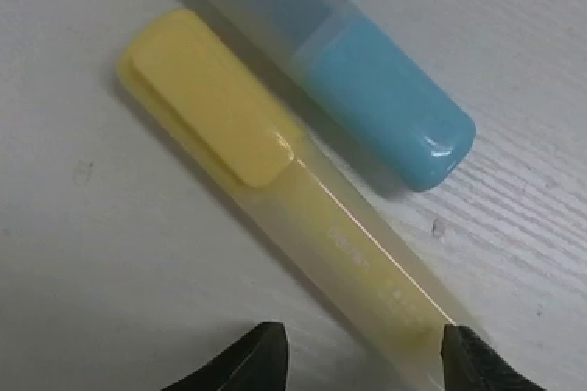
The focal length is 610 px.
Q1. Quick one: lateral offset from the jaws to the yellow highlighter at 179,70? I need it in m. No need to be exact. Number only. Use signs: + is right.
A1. -0.04

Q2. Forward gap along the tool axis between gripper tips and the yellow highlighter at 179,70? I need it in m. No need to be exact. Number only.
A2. 0.04

